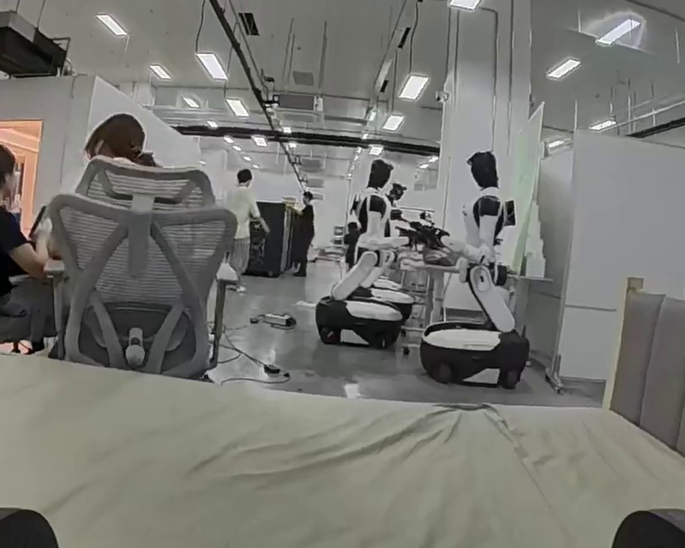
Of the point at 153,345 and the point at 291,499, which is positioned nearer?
the point at 291,499

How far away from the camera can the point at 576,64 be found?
21.530 ft

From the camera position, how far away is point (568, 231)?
310.0 centimetres

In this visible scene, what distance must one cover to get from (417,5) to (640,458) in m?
6.574

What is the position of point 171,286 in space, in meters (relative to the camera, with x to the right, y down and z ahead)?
(-0.477, 0.036, 1.312)

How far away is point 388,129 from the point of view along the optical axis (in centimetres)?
768.5

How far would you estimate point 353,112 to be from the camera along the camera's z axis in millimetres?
7935

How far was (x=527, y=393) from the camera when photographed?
292.3cm

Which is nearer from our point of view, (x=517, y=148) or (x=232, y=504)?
(x=232, y=504)

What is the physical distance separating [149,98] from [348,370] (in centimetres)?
637.0

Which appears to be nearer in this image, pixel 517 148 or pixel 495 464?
pixel 495 464

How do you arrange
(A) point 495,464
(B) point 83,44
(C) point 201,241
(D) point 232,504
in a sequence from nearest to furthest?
1. (D) point 232,504
2. (A) point 495,464
3. (C) point 201,241
4. (B) point 83,44

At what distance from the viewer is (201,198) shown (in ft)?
4.097

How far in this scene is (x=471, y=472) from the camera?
834 mm

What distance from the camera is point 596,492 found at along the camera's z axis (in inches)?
29.30

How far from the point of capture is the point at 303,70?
25.891ft

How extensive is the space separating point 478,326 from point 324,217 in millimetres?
4507

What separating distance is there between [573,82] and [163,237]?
7.386 m

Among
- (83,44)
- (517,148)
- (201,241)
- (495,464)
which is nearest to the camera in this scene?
(495,464)

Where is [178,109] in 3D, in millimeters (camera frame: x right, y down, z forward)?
(-2743, -2760, 7605)

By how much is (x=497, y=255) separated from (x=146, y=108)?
658.8 cm

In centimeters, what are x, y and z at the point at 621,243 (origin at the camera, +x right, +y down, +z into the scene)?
(189.3, -20.3, 297.5)

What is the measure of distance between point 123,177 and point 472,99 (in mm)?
5574
